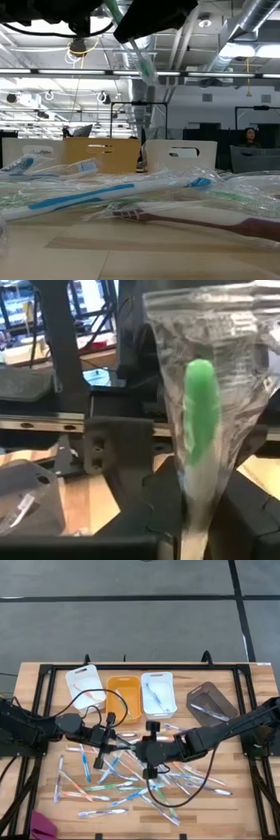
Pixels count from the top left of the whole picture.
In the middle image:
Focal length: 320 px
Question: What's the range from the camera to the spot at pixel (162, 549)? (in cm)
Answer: 3.5 cm

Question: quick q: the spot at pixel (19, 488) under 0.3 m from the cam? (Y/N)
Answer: N

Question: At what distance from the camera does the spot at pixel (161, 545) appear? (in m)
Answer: 0.035 m

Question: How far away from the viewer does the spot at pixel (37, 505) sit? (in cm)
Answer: 52.3 cm

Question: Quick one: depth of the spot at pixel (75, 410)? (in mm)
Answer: 152 mm

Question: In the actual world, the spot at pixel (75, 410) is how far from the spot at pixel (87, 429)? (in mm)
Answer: 16 mm

